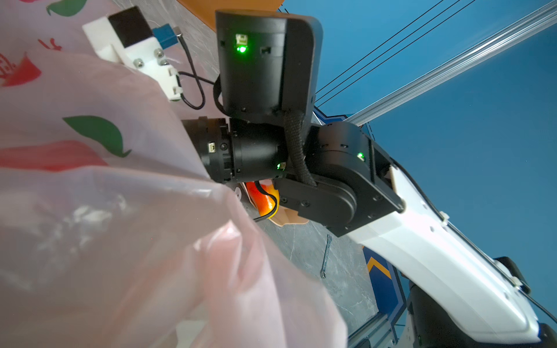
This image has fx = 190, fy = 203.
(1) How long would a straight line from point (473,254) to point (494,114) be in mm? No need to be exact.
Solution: 753
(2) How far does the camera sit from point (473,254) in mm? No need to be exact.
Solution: 159
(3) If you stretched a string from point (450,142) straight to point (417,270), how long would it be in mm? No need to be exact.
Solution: 745
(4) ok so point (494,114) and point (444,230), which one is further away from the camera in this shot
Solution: point (494,114)
